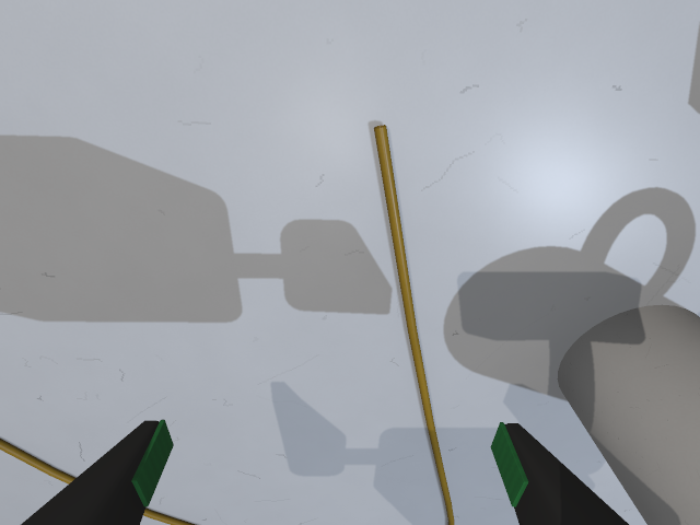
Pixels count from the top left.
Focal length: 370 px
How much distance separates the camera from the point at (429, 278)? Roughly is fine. 16 cm.
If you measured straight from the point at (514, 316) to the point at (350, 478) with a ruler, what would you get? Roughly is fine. 15 cm.
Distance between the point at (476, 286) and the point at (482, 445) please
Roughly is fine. 12 cm.
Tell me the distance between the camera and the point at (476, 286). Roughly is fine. 16 cm.
